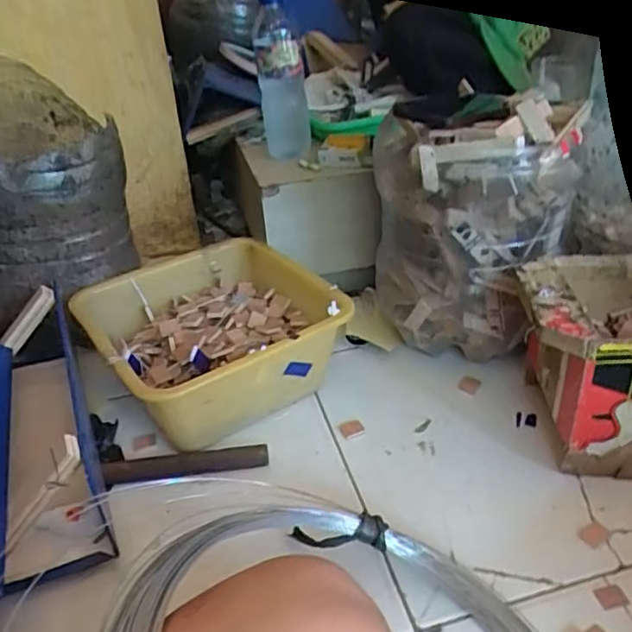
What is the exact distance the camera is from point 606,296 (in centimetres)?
69.1

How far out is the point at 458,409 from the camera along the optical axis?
73.9 cm

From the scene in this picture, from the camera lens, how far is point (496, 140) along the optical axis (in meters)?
0.657

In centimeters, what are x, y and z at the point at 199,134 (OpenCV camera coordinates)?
(-19.7, -30.8, 104.4)

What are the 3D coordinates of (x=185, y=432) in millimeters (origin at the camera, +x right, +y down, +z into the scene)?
(-141, 125, 666)

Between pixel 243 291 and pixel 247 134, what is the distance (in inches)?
13.72

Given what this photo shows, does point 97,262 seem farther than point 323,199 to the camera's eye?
No

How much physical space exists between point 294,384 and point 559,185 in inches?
14.66

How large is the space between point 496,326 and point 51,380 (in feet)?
1.790

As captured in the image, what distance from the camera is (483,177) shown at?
26.37 inches

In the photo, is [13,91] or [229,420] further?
[13,91]

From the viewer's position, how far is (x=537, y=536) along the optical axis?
58.2cm

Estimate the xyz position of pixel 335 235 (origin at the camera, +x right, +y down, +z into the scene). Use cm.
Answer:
(2.9, -12.2, 93.0)

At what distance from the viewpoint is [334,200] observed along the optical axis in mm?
897

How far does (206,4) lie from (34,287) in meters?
0.798

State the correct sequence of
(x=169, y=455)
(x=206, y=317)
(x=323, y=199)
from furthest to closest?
1. (x=323, y=199)
2. (x=206, y=317)
3. (x=169, y=455)

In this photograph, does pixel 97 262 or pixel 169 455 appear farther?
pixel 97 262

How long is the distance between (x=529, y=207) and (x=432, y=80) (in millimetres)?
368

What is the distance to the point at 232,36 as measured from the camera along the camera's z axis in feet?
4.363

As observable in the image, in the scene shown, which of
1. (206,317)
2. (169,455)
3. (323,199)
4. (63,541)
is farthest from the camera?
(323,199)

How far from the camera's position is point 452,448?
68.4 cm

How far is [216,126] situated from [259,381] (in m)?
0.557

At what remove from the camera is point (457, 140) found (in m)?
0.702
